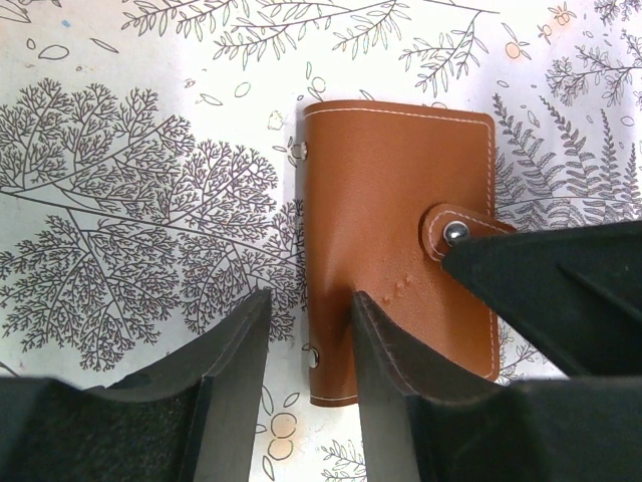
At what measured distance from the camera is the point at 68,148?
133 millimetres

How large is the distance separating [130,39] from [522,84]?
17.2 cm

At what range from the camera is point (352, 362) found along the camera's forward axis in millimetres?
151

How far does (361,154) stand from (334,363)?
0.240 ft

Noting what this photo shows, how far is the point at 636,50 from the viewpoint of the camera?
24.1 cm

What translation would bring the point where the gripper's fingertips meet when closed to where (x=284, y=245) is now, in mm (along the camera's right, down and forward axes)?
(-9, -19, 7)

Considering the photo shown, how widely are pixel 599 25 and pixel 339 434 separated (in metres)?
0.246

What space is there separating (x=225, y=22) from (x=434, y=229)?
0.106 meters

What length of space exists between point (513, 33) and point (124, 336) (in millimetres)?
214

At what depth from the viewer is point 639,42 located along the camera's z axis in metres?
0.243

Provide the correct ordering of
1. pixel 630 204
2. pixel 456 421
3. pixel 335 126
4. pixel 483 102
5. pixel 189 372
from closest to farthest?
pixel 456 421 < pixel 189 372 < pixel 335 126 < pixel 483 102 < pixel 630 204

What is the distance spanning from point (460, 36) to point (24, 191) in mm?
183

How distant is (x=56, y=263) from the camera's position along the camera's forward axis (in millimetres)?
129

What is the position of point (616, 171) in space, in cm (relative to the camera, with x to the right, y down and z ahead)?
(15.5, -3.7, 22.7)

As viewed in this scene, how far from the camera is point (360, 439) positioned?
0.162 metres

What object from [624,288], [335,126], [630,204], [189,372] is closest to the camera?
[189,372]

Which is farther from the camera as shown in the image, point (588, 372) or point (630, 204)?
point (630, 204)

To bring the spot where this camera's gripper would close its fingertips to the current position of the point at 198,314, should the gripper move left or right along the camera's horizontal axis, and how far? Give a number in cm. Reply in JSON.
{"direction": "left", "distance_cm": 3.7}

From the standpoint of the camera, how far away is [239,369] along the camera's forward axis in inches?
3.75

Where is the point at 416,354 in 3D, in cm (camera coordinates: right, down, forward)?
(2.0, 2.4, 9.0)

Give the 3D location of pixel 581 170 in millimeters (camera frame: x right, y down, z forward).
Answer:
(131, -36, 217)

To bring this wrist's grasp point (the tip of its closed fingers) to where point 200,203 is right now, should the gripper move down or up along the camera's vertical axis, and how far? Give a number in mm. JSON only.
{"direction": "up", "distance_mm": 33}

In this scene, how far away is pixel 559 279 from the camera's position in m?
0.130

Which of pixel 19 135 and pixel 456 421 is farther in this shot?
pixel 19 135

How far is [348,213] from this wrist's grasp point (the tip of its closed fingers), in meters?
0.033

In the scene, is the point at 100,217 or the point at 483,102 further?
the point at 483,102

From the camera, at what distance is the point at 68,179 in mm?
132
